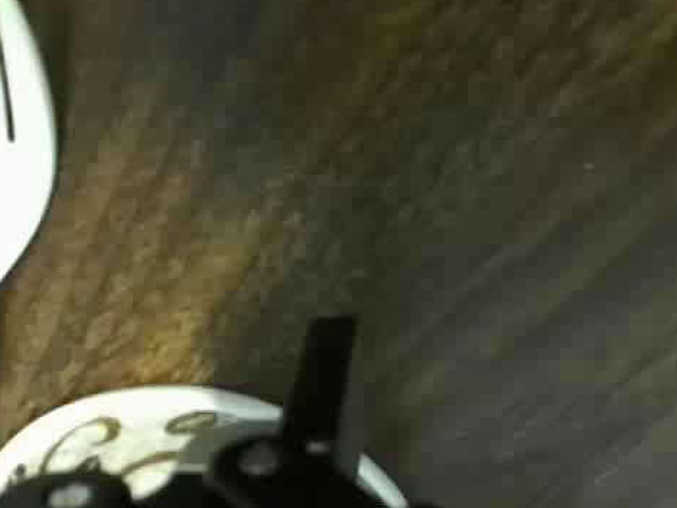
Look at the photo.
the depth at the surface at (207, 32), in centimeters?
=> ~15.4 cm.
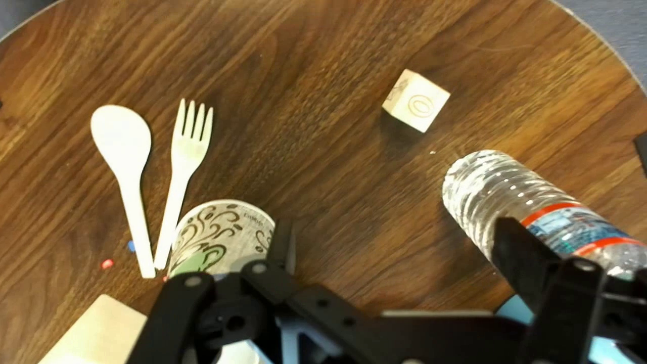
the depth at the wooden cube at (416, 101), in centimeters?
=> ~24.3 cm.
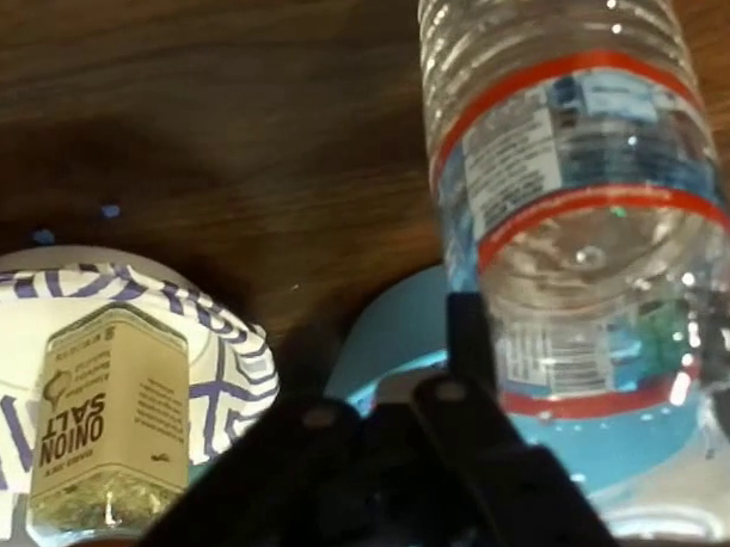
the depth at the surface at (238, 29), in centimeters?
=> ~26.9 cm.
